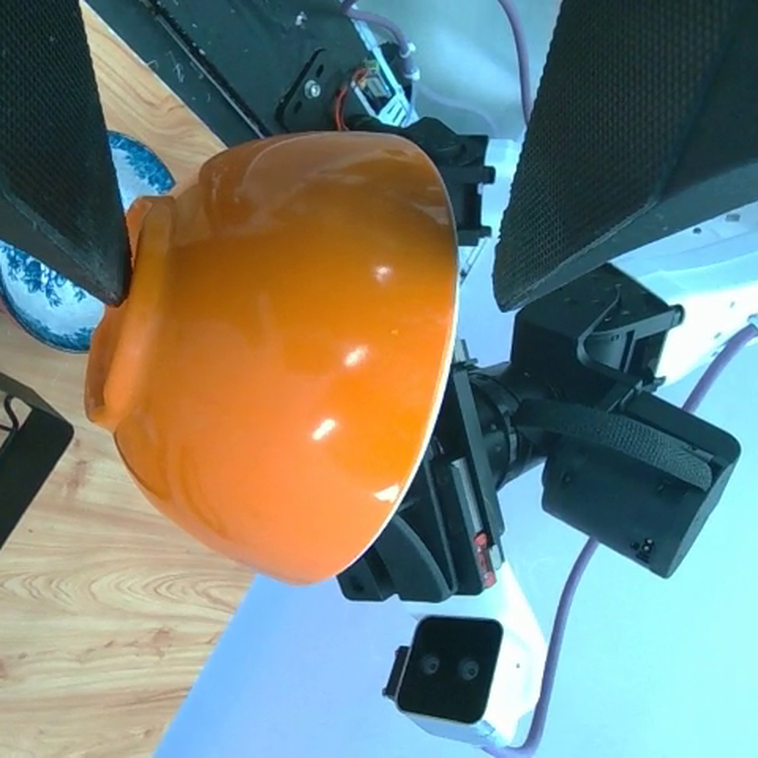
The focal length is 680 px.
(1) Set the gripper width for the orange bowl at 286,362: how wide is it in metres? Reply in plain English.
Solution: roughly 0.066 meters
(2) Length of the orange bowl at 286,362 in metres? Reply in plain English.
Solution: Probably 0.098 meters.
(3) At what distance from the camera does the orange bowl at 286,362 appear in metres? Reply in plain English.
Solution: Maybe 0.129 meters.
